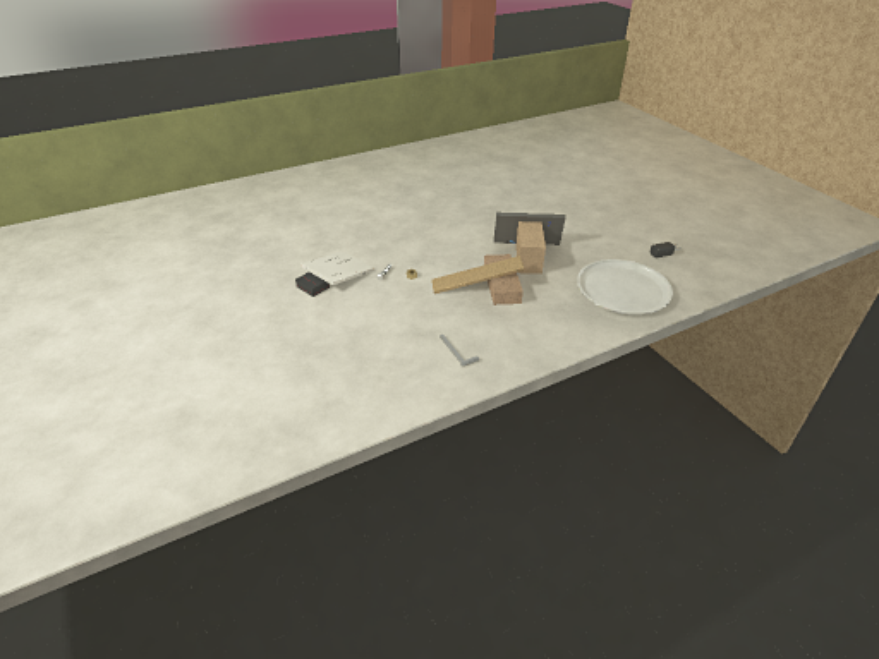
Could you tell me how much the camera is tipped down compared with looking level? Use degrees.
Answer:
~39°
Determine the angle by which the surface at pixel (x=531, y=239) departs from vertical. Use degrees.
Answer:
~88°
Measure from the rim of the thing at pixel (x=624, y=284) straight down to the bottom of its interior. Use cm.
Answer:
~1.0 cm
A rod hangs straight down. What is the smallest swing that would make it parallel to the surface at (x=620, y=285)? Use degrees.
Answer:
~90°
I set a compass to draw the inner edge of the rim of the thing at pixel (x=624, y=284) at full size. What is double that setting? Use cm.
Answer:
~16.2 cm
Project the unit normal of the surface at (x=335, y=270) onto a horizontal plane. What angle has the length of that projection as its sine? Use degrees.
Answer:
~11°
